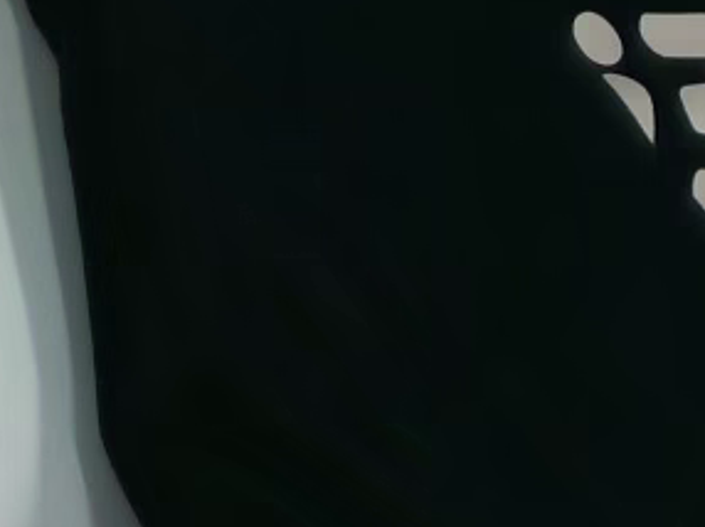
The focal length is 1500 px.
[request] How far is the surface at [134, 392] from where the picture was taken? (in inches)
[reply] 9.1 inches
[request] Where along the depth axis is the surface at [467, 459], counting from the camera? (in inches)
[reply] 10.2 inches
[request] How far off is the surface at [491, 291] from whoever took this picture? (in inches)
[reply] 10.9 inches
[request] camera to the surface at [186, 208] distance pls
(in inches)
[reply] 9.5 inches
